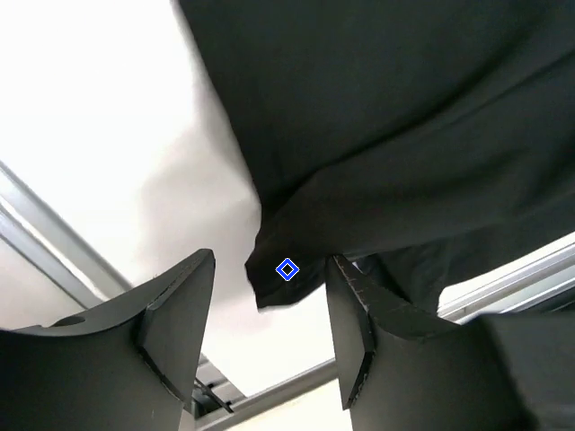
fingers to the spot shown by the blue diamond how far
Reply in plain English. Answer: Estimated at 0.8 inches.
